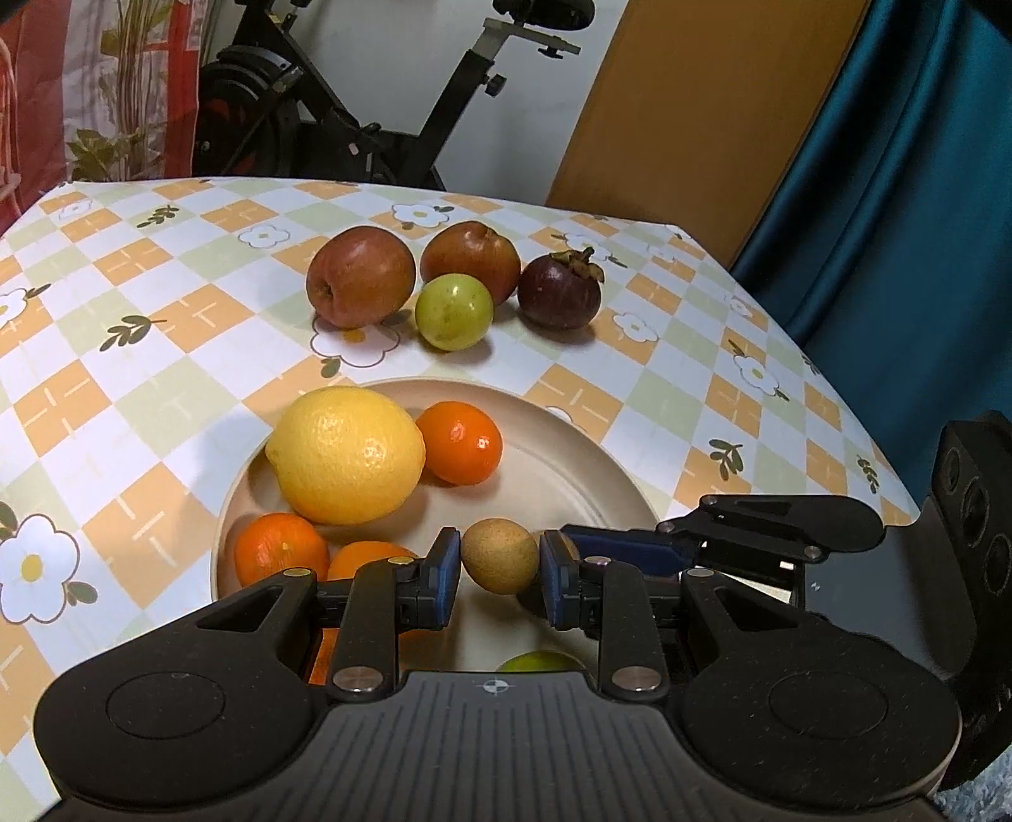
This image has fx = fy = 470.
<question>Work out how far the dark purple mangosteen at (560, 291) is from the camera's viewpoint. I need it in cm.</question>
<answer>29.8cm.</answer>
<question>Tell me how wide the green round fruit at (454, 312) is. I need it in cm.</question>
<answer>4.6cm.</answer>
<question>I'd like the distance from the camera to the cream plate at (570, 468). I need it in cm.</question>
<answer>23.2cm.</answer>
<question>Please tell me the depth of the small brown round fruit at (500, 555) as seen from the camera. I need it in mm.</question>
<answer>136mm.</answer>
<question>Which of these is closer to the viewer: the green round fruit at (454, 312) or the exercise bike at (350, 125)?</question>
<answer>The green round fruit.</answer>
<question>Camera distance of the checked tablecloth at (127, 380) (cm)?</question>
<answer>19.7cm.</answer>
